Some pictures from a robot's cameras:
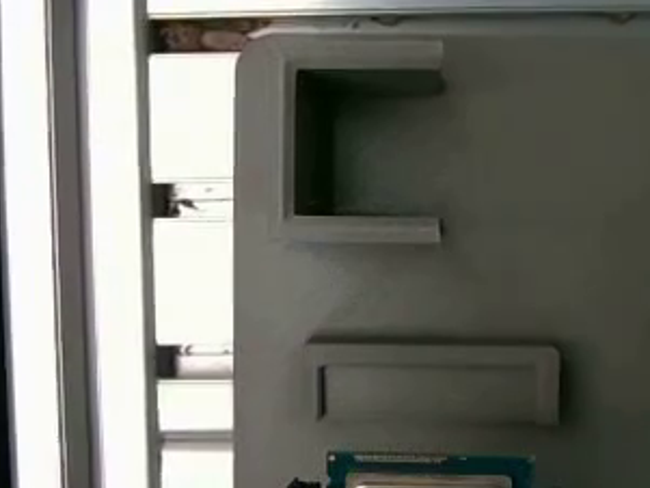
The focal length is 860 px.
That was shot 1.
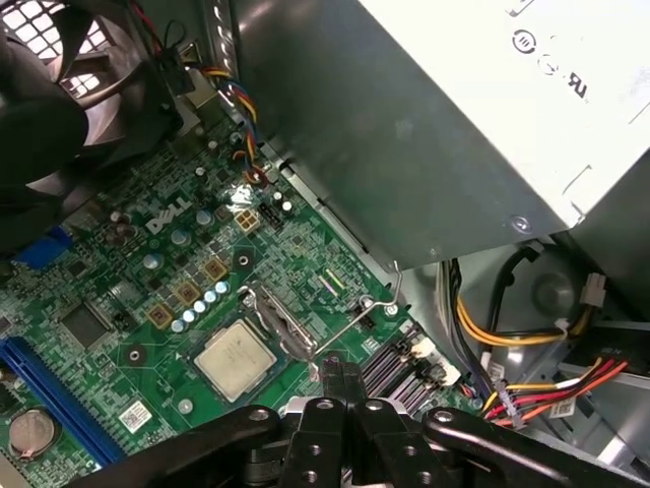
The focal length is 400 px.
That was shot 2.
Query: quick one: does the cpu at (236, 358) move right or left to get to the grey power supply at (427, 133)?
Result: right
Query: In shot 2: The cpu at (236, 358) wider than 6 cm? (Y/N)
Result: N.
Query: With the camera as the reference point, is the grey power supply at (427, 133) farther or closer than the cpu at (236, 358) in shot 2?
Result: closer
